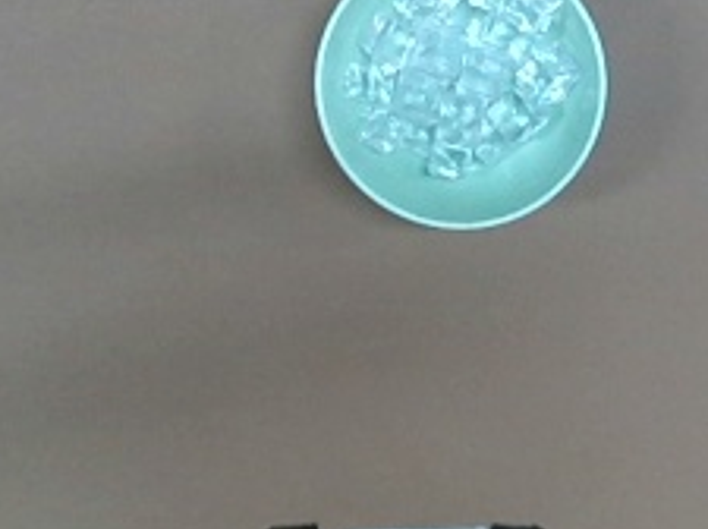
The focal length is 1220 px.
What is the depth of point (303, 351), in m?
0.644
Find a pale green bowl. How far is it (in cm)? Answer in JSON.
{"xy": [527, 177], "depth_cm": 59.0}
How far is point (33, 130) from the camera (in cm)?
62.7
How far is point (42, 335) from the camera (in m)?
0.647
